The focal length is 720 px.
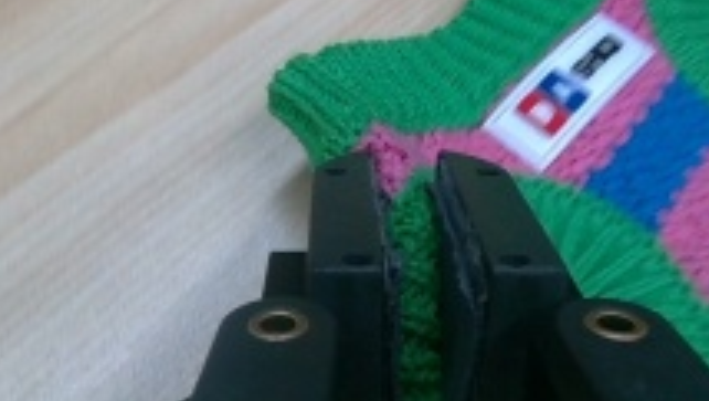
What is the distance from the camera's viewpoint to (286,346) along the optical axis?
0.225 ft

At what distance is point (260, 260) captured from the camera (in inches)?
4.98

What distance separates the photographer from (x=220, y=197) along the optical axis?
0.435 ft

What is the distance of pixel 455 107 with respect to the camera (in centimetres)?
12.7

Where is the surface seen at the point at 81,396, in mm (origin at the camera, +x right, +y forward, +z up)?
(-43, 113, -31)

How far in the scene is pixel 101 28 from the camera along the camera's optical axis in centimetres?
15.1

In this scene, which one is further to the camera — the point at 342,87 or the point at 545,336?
the point at 342,87

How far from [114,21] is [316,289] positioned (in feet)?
0.33

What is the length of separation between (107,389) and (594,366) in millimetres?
80

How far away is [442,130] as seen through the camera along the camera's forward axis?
122 millimetres

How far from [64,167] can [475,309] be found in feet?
0.29

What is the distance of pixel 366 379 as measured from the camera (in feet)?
0.26

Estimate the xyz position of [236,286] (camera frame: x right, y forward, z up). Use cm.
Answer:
(-2.0, 12.4, -1.5)

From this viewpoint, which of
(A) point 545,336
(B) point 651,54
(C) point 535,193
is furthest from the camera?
(B) point 651,54

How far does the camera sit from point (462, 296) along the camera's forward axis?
8.5cm

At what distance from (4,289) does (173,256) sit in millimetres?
29

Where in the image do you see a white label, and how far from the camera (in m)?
(571, 91), 0.131 m

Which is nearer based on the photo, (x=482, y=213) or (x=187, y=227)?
(x=482, y=213)
